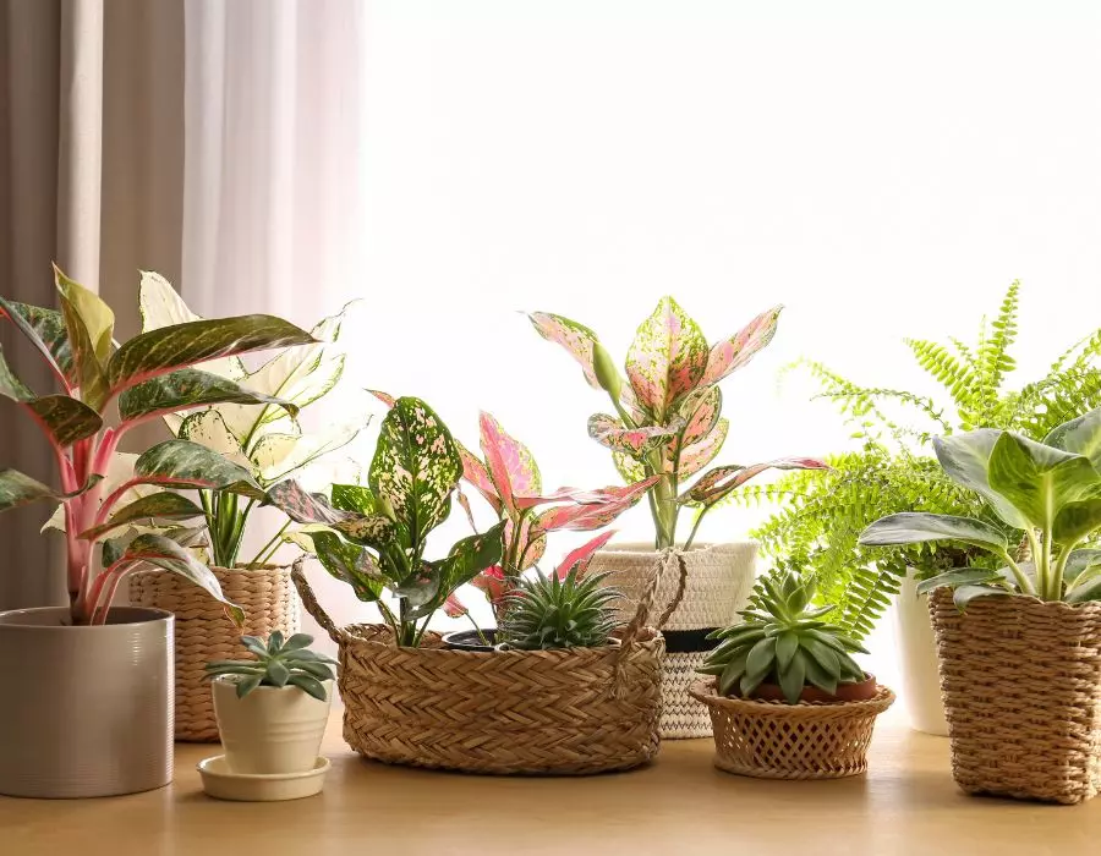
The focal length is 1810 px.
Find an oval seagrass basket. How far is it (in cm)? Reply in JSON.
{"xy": [498, 700], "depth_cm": 143.6}
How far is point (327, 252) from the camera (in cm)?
195.7
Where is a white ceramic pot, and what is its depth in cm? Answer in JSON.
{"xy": [918, 660], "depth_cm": 163.7}
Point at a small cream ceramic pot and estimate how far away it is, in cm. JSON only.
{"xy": [270, 728], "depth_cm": 138.1}
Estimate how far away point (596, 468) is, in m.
2.010
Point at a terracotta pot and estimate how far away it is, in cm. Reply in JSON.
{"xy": [822, 695], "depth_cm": 144.6}
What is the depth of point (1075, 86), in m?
1.970
